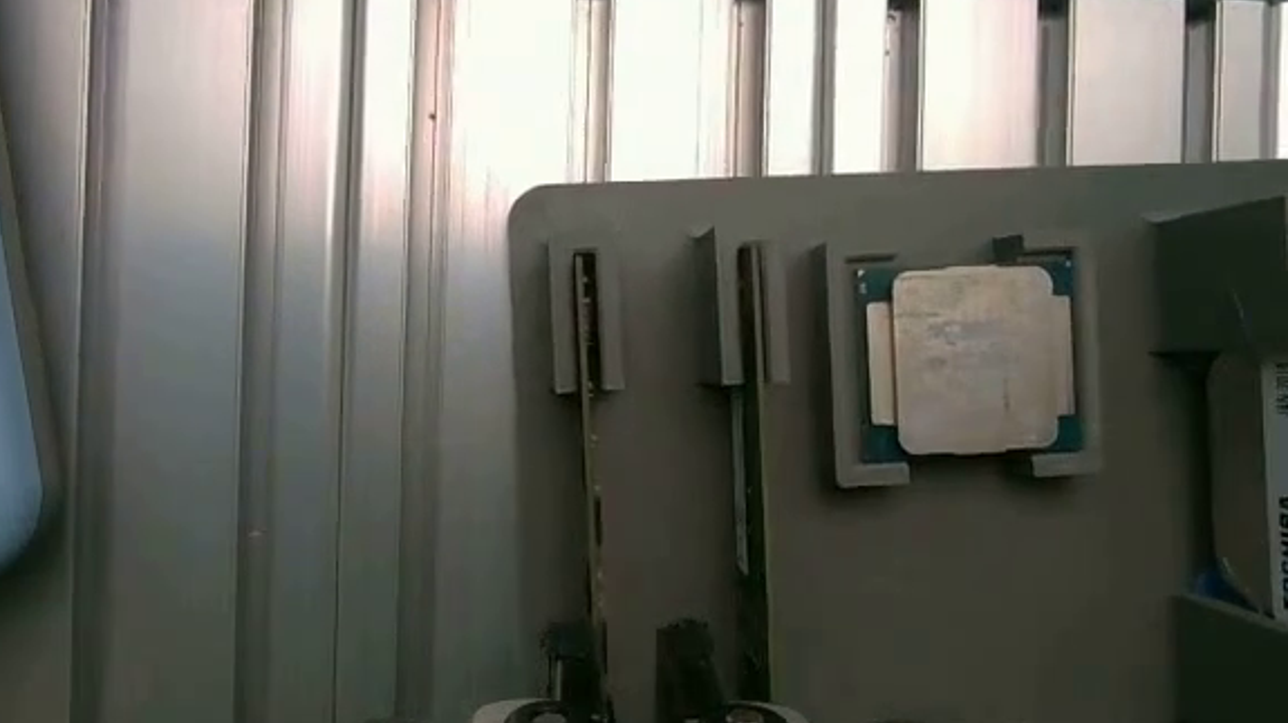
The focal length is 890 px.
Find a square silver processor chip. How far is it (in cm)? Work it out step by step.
Pixel: (982, 341)
Opposite edges: (980, 267), (980, 453)
Apparent size = 453 - 267 = 186 px
Actual size: about 4.3 cm
Distance = focal length * actual size / apparent size = 890 * 4.3 / 186 = 20.6 cm
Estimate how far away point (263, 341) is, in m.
0.22
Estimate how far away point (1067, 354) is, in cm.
20.4
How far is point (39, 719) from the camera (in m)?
0.21
